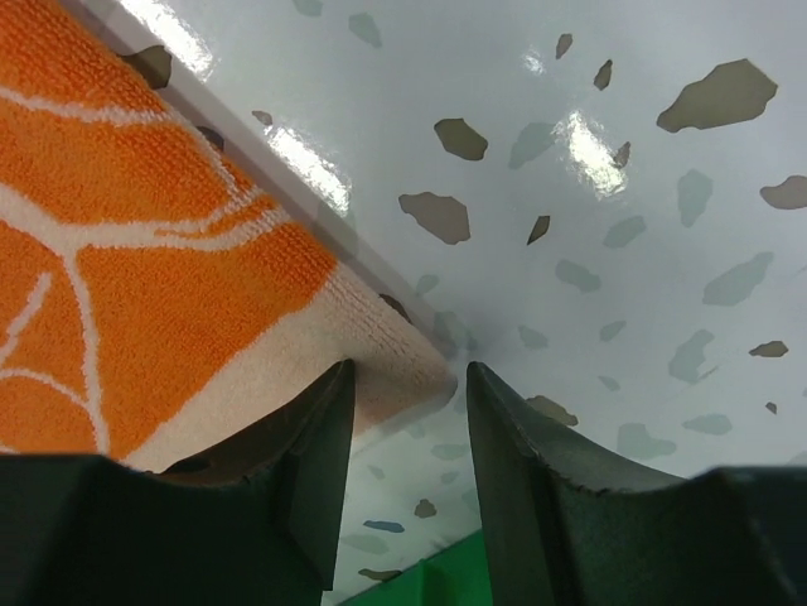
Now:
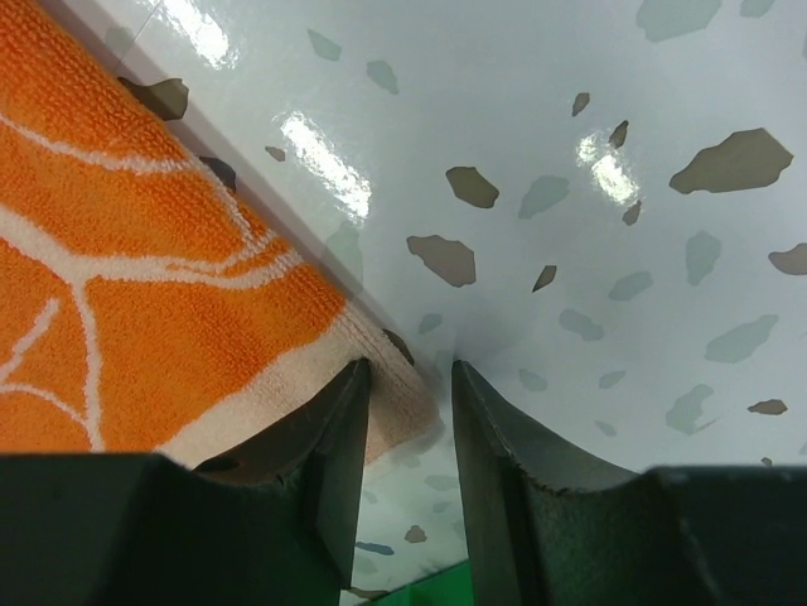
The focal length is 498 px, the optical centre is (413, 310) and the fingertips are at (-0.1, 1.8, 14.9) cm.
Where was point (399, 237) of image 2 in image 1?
[390, 197]
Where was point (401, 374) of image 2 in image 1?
[399, 339]
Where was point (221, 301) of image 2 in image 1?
[211, 265]
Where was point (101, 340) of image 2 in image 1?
[96, 313]
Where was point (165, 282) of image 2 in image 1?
[157, 247]
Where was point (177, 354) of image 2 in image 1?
[179, 318]
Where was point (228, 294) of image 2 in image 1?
[216, 258]
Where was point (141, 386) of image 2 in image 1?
[140, 361]
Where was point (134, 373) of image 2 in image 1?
[132, 346]
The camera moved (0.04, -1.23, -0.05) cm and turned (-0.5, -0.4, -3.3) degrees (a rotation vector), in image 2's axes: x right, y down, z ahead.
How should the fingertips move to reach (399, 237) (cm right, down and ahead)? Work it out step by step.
Match in image 1: (390, 197)
Lens distortion: small
With the camera's turn undone = (390, 197) rotated by (0.5, 0.4, 3.3) degrees = (400, 191)
Shift in y = 191 - 237 = -46 px
Pixels from centre = 191 - 310 = -119 px
Depth = (focal length * move down - pixels from centre * move ahead) / shift = (498 * (-1.23) - (-119) * (-0.05)) / (-46) = (-612.54 - 5.95) / (-46) = -618.49 / (-46) = 13.4 cm
Right of the camera = (x - centre x) * depth / focal length = (399 - 413) * 13.4 / 498 = -0.4 cm
Down from the camera = (y - centre y) * depth / focal length = (237 - 310) * 13.4 / 498 = -2.0 cm
From the fingertips = (right, down, depth) - fingertips = (-0.4, -2.0, 13.4) - (-0.1, 1.8, 14.9) = (-0.3, -3.8, -1.5) cm
Would the fingertips close on that exact spot? no
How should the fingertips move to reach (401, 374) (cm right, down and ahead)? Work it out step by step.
Match in image 1: (399, 339)
Lens distortion: small
With the camera's turn undone = (399, 339) rotated by (0.5, 0.4, 3.3) degrees = (401, 334)
Shift in y = 334 - 374 = -40 px
Pixels from centre = 334 - 310 = 24 px
Depth = (focal length * move down - pixels from centre * move ahead) / shift = (498 * (-1.23) - 24 * (-0.05)) / (-40) = (-612.54 - (-1.2)) / (-40) = -611.34 / (-40) = 15.3 cm
Right of the camera = (x - centre x) * depth / focal length = (401 - 413) * 15.3 / 498 = -0.4 cm
Down from the camera = (y - centre y) * depth / focal length = (374 - 310) * 15.3 / 498 = 2.0 cm
From the fingertips = (right, down, depth) - fingertips = (-0.4, 2.0, 15.3) - (-0.1, 1.8, 14.9) = (-0.3, 0.2, 0.4) cm
Would the fingertips close on that exact spot? yes
